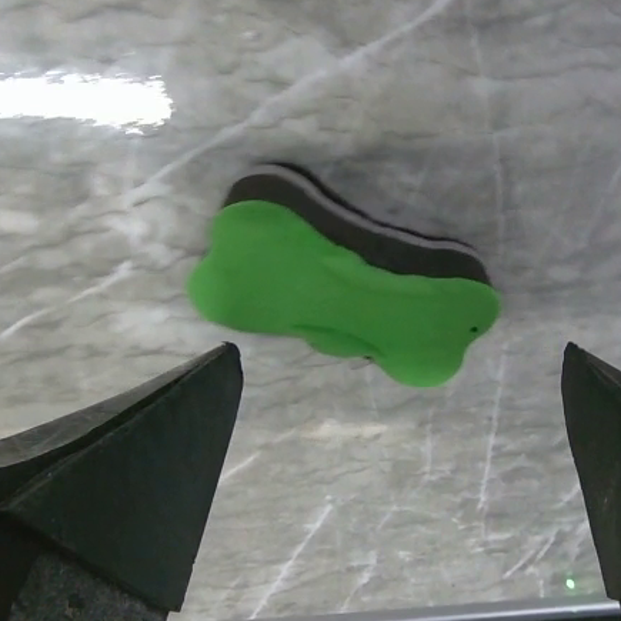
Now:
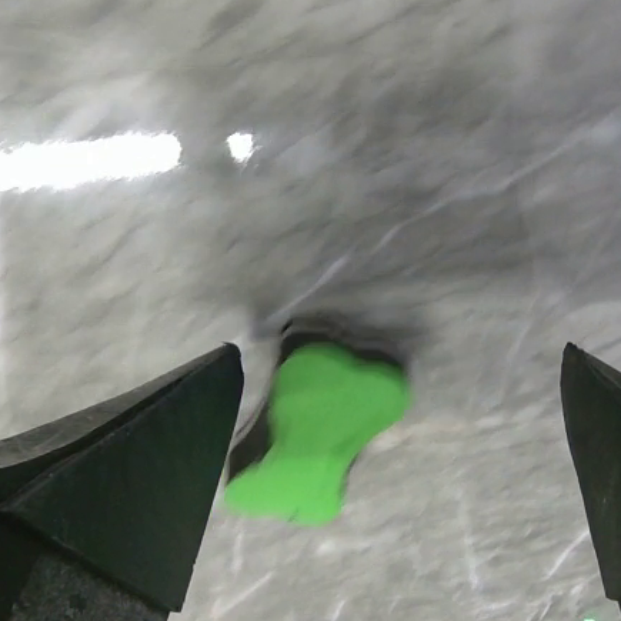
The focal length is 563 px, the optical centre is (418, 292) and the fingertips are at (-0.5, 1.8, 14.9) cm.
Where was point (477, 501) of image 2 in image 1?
[518, 385]
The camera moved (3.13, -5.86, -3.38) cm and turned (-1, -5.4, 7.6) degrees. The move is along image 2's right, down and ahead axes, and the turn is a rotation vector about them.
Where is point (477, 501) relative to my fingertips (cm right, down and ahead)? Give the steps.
In image 1: (518, 385)
Lens distortion: small
Without the rotation = (518, 385) rotated by (1, 5.4, -7.6) degrees = (584, 359)
Disparity in y = 359 - 501 = -142 px
Pixels from centre = 359 - 292 = 67 px
Depth = (focal length * move down - pixels from centre * move ahead) / disparity = (563 * (-5.86) - 67 * (-3.38)) / (-142) = (-3299.18 - (-226.46)) / (-142) = -3072.72 / (-142) = 21.6 cm
Right of the camera = (x - centre x) * depth / focal length = (477 - 418) * 21.6 / 563 = 2.3 cm
Down from the camera = (y - centre y) * depth / focal length = (501 - 292) * 21.6 / 563 = 8.0 cm
Offset = (right, down, depth) - fingertips = (2.3, 8.0, 21.6) - (-0.5, 1.8, 14.9) = (2.8, 6.2, 6.7) cm
Would the fingertips close on that exact spot? no
